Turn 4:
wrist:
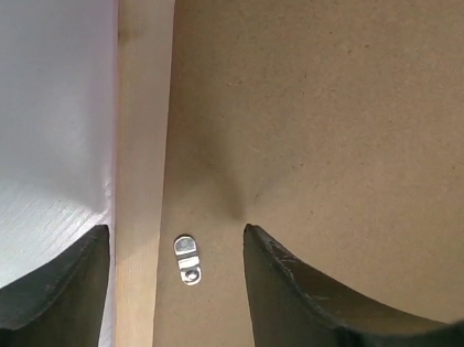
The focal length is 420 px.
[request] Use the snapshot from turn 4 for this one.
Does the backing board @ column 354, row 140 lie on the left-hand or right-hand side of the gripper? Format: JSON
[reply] {"value": "right"}
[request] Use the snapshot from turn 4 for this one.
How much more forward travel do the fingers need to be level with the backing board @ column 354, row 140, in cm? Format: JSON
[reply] {"value_cm": 2.9}
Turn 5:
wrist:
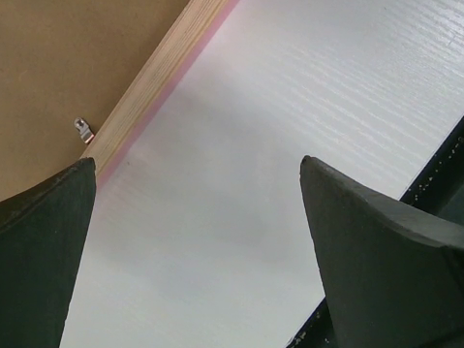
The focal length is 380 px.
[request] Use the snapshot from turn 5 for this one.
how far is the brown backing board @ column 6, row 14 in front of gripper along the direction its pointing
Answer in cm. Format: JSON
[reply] {"value_cm": 11.3}
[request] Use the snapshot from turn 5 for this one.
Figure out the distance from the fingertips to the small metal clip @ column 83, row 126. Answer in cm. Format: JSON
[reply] {"value_cm": 10.1}
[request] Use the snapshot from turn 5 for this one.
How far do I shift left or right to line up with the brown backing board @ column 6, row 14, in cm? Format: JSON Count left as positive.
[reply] {"left_cm": 11.6}
